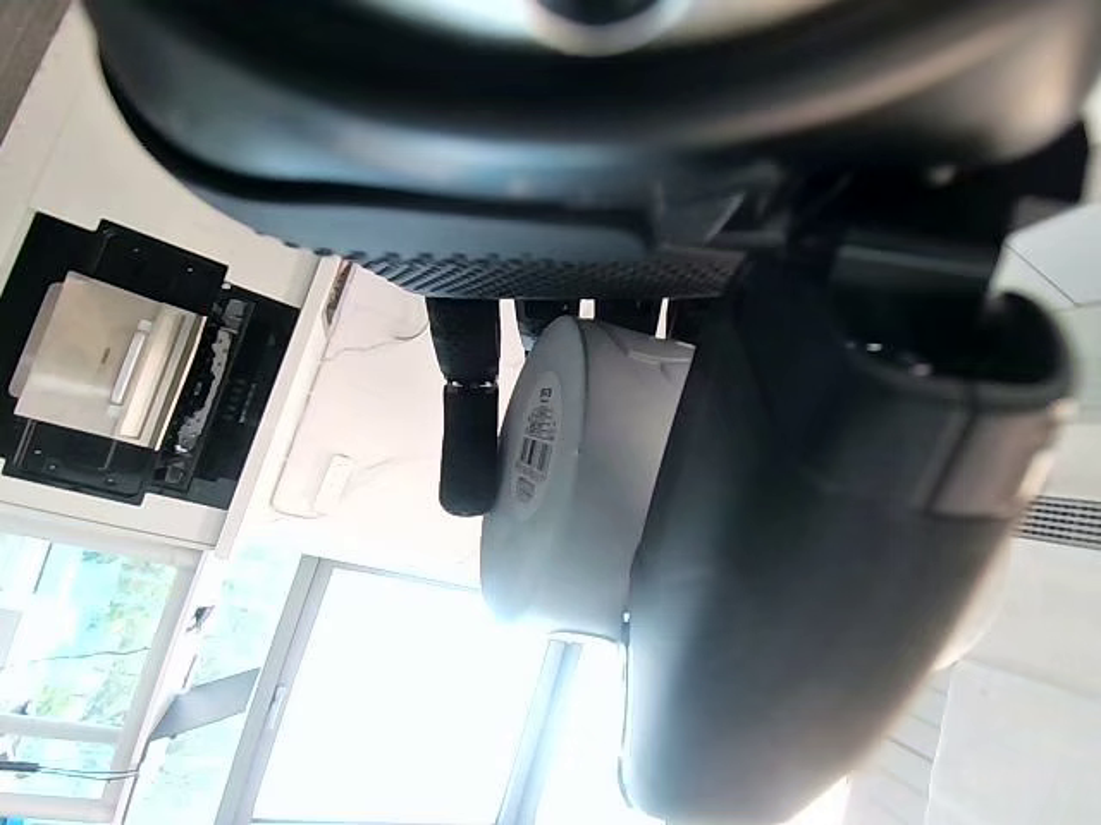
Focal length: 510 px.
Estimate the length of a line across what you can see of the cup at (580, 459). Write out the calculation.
Actual size ≈ 6.2 cm
Opposite edges: (538, 627), (614, 327)
Size in pixels = √((614 − 538)² + (627 − 327)²) = 309 px
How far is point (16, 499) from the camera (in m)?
1.158
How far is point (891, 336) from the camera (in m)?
0.042
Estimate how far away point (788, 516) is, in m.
0.047
